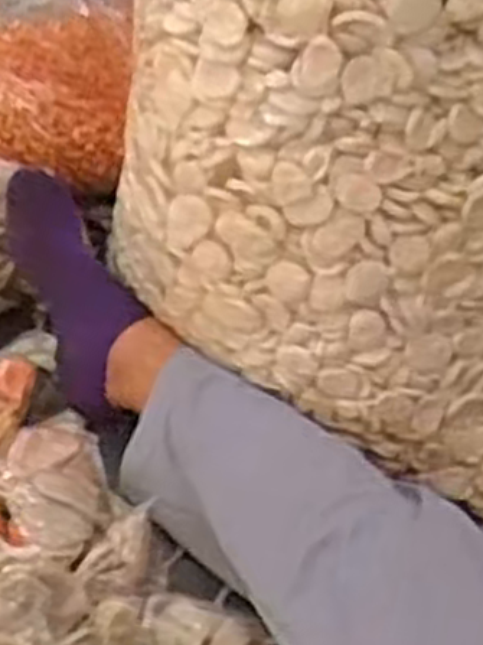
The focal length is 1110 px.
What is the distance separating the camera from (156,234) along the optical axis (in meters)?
0.901

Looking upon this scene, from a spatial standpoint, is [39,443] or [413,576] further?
[39,443]

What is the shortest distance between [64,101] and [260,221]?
41.2 cm

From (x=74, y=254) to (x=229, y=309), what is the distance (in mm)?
189

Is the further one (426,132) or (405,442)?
(405,442)

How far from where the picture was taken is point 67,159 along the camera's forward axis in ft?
3.763

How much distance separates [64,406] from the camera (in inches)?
41.71

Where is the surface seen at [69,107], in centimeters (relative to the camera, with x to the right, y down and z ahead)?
(-17.4, -21.6, 114.8)

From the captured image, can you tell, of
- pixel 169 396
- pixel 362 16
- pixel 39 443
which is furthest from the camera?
pixel 39 443

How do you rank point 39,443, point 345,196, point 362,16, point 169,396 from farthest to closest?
point 39,443 → point 169,396 → point 345,196 → point 362,16

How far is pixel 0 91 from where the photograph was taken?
3.724 feet

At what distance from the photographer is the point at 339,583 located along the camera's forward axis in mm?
752

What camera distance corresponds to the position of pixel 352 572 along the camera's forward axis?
75.0 centimetres

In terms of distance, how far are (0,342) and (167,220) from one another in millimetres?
317

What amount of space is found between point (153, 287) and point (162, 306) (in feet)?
0.061

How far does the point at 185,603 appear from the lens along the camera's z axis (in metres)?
0.870

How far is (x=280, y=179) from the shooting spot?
2.562 ft

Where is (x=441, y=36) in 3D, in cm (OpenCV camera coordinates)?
(12.8, -18.0, 72.1)

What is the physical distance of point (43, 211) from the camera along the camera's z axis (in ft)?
3.272

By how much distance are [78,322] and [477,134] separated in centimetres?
41.5

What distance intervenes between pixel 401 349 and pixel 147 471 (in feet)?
0.777

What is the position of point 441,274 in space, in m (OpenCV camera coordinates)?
(0.151, -0.035, 0.841)
